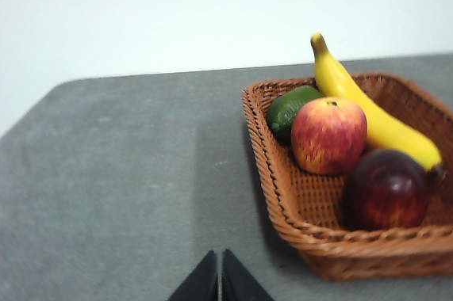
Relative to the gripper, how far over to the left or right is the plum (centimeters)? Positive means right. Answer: 11.4
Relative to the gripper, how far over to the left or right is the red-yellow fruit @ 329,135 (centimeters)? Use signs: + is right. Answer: 9.5
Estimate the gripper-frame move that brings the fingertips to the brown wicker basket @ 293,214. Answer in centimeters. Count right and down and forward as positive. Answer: (4.6, 3.4, 10.3)
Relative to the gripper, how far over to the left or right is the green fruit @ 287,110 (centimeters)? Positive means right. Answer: 7.0
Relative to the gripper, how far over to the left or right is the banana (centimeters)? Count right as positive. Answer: 15.4
